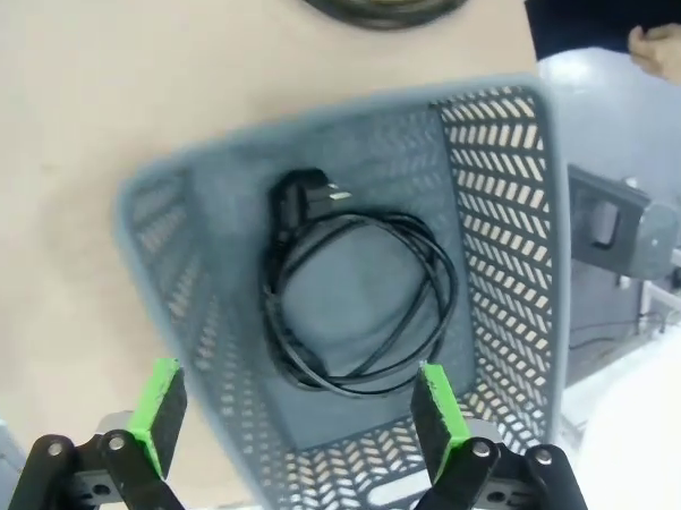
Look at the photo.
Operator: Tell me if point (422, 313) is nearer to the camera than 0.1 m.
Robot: Nope
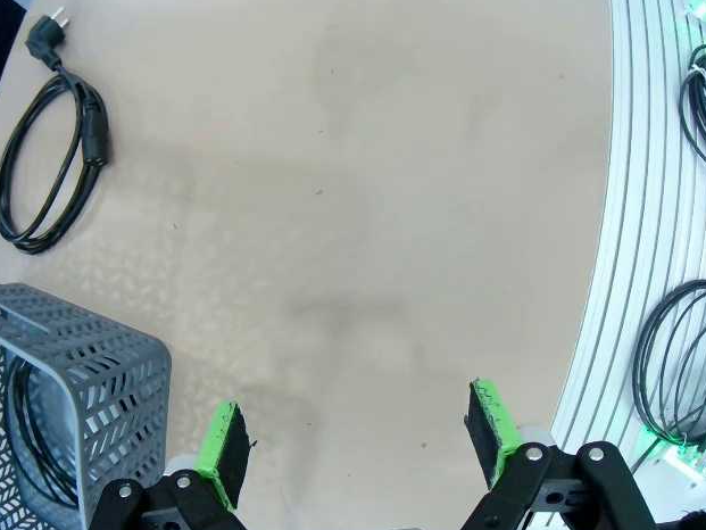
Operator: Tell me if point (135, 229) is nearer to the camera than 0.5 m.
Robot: Yep
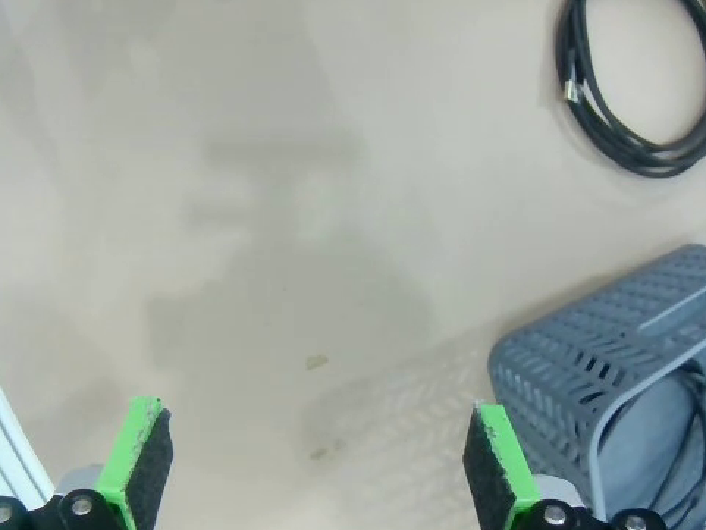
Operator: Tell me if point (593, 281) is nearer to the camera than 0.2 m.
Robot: Nope
